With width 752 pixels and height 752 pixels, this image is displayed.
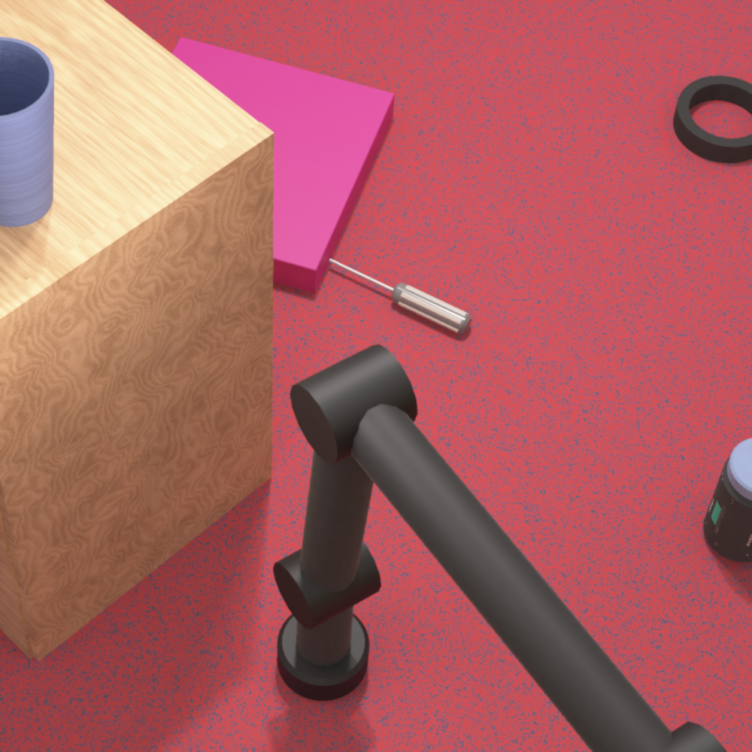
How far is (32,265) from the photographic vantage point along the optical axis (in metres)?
1.191

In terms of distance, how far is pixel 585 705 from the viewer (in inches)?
42.72

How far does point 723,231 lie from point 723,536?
0.372 m

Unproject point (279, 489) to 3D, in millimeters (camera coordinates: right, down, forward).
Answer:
(-84, 98, 1610)

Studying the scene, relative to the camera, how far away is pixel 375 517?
5.244 feet

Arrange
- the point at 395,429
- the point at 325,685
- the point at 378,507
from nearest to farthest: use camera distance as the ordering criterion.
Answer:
the point at 395,429
the point at 325,685
the point at 378,507

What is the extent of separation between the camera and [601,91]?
191.6 centimetres

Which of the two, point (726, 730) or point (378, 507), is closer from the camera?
point (726, 730)

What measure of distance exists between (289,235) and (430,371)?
188 mm

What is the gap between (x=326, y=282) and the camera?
5.738 feet

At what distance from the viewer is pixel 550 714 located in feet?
4.909

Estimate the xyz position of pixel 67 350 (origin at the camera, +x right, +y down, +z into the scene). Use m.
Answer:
(-0.207, -0.017, 1.244)

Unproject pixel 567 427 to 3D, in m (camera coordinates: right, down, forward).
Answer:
(0.172, 0.046, 1.664)

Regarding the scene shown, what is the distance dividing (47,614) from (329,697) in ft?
0.765

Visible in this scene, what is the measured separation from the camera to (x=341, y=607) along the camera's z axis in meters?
1.386

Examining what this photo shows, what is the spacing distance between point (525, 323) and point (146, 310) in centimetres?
53.4

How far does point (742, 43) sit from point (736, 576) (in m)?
0.656

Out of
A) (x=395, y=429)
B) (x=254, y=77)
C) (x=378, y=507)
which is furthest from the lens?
(x=254, y=77)

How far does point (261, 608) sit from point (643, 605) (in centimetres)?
32.1

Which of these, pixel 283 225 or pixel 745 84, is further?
pixel 745 84

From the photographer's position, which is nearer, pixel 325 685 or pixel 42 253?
pixel 42 253

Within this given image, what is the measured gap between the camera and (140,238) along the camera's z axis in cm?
122.5

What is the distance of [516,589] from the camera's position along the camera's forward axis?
3.650 ft
